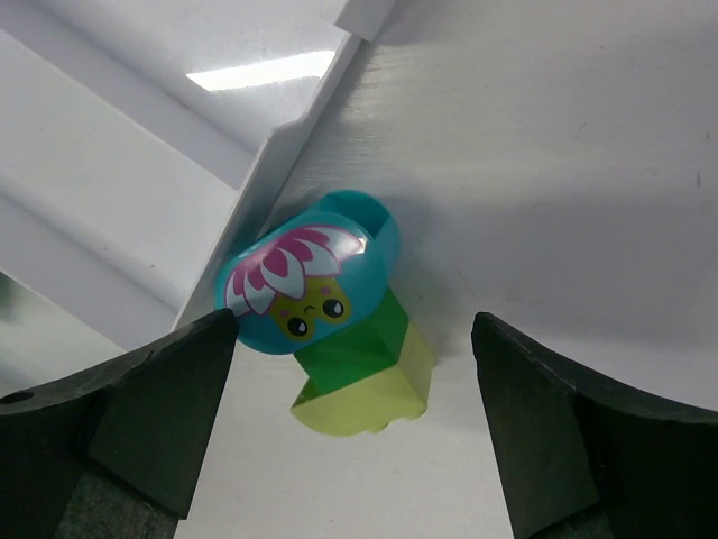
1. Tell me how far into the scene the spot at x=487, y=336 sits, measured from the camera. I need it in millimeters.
131 millimeters
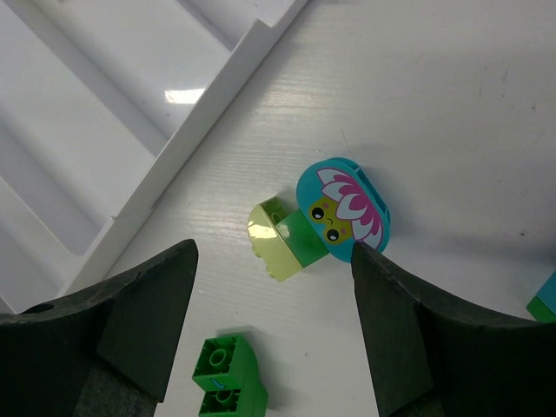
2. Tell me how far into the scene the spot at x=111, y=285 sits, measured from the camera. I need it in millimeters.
94 millimeters
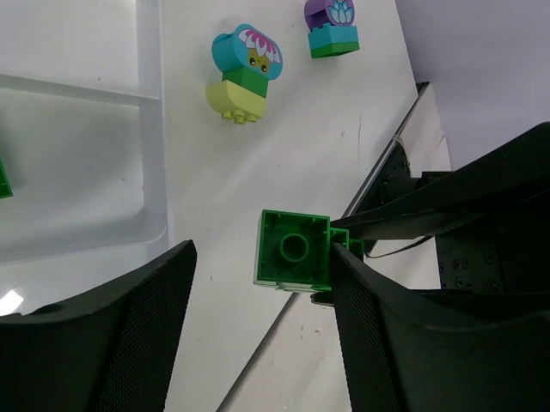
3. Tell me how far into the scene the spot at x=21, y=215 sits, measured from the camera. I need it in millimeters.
211 millimeters
